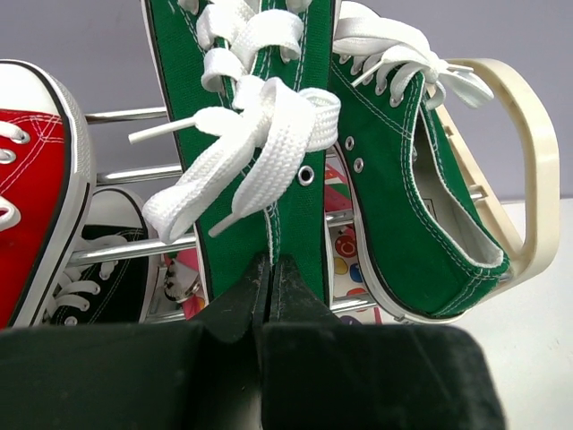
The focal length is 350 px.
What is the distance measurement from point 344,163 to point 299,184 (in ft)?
0.339

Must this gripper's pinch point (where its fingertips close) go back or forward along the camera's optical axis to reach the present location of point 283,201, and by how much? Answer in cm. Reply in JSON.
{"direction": "back", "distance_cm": 1.8}

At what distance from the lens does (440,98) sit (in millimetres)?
184

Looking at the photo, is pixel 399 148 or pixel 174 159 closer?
pixel 399 148

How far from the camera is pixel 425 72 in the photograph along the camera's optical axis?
171mm

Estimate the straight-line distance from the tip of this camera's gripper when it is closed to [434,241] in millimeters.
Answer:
71

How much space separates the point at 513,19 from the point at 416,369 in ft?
1.469

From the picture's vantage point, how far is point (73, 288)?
0.924ft

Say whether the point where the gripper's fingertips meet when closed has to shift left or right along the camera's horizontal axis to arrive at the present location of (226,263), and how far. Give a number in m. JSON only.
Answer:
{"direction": "left", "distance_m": 0.019}

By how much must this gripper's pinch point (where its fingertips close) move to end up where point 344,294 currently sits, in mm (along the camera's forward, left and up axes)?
(181, -58, -54)

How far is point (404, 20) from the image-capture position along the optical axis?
341 mm

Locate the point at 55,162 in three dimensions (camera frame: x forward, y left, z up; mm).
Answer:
(193, 130, 32)

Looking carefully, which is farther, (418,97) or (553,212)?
(553,212)

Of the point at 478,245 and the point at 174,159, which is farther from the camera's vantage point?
the point at 174,159

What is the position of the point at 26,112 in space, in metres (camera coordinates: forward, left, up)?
(0.196, 0.148, 0.061)

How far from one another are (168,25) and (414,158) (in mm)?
133

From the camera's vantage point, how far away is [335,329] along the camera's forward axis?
0.110ft

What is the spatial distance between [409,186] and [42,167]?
0.193 metres

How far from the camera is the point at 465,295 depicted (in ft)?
0.491

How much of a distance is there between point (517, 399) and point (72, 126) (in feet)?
2.103

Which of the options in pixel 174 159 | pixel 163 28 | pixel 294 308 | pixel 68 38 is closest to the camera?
pixel 294 308

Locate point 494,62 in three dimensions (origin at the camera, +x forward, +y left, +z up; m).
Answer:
(0.220, -0.130, 0.100)

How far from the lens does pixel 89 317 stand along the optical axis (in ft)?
0.947

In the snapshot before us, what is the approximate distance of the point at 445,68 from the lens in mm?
176

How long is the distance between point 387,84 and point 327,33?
0.240ft

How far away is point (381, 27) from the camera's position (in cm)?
16.9

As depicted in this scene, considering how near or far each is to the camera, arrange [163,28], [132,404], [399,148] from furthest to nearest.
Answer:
[399,148], [163,28], [132,404]
